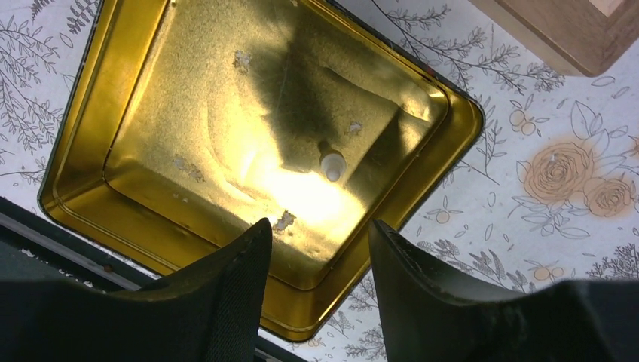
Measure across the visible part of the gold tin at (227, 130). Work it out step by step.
Physical size ≈ 17.0 cm
Edges: (86, 58), (403, 220)
Size in pixels = √((403 − 86)² + (220 − 58)²) = 356 px
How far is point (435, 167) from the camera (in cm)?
16.9
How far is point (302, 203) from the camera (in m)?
0.22
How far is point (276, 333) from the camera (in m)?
0.20
